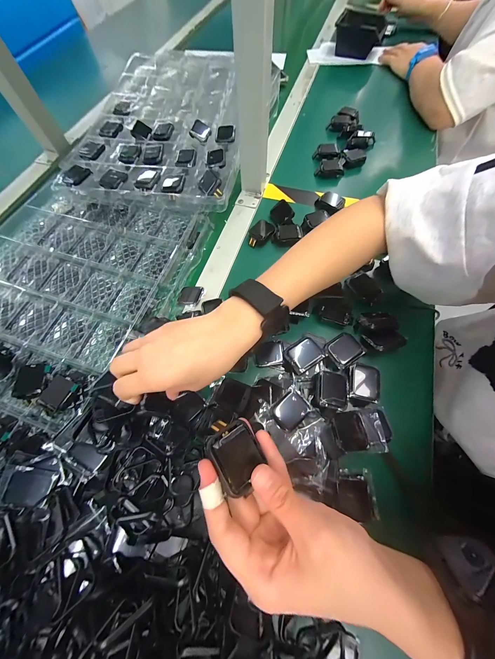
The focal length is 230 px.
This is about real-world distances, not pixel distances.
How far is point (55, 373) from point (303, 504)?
311 mm

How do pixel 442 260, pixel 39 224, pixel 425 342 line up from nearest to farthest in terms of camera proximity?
pixel 442 260 → pixel 425 342 → pixel 39 224

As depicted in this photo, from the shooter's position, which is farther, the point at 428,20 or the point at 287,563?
the point at 428,20

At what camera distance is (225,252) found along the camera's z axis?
14.98 inches

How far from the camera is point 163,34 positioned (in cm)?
102.6

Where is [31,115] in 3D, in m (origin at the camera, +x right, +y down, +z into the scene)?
(-0.402, -0.399, 0.434)

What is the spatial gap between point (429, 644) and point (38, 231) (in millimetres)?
622

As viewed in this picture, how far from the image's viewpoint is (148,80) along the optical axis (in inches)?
20.02

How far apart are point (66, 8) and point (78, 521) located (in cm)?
153.3

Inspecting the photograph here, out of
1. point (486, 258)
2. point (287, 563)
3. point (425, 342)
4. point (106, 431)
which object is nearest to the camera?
point (287, 563)

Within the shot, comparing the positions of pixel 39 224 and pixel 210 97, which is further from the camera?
pixel 210 97

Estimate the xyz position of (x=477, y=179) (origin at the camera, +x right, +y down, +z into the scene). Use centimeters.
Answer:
(18.5, -12.0, 18.7)

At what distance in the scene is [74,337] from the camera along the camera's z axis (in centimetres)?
31.3

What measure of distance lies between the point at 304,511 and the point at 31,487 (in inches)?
9.93

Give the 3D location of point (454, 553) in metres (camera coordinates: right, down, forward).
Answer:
(0.147, 0.159, 0.166)

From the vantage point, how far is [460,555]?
0.536 ft

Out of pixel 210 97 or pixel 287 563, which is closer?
pixel 287 563

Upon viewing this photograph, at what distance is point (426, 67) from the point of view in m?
0.510

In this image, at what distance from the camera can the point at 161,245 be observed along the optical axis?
371 millimetres

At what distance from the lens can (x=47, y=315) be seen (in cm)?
32.8

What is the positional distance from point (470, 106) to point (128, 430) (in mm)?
801

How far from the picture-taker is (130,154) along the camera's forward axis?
0.415 metres

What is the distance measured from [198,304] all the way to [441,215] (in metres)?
0.283
